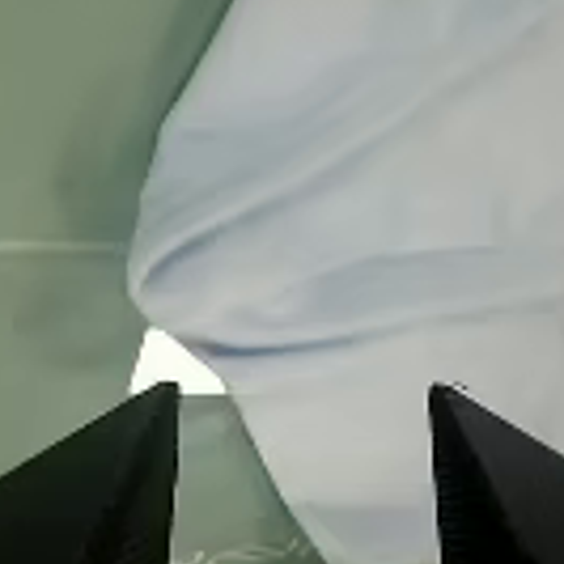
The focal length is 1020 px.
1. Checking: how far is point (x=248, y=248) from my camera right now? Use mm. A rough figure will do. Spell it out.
Two hundred eighty-six millimetres.
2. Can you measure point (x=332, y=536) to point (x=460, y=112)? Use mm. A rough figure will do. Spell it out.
One hundred fifty-five millimetres.
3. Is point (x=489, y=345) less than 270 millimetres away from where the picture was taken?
No.
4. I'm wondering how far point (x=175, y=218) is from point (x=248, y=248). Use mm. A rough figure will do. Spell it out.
Twenty-four millimetres.
